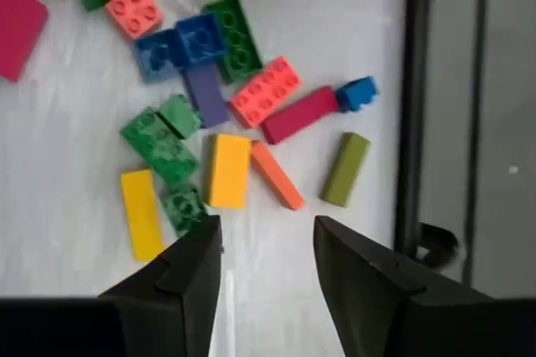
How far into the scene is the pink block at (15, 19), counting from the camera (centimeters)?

22.8 cm

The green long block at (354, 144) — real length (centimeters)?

7.2 cm

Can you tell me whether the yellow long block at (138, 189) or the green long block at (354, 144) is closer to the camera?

the yellow long block

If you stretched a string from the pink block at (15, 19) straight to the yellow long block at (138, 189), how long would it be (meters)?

0.149 m

